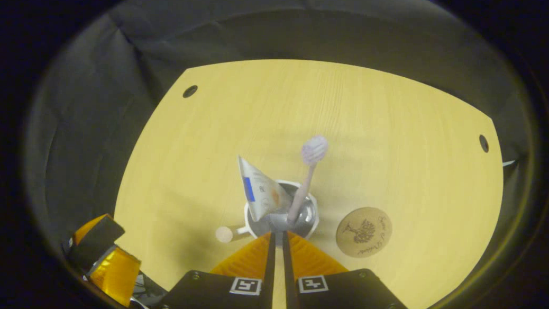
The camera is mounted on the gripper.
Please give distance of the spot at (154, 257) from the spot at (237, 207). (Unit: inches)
That's roughly 10.8in.

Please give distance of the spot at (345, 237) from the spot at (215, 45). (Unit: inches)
That's roughly 30.3in.

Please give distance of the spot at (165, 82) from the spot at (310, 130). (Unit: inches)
That's roughly 27.5in.

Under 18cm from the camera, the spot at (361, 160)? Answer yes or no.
No

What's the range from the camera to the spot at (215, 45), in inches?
About 20.7in.

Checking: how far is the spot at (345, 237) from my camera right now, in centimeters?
Around 21.6cm.

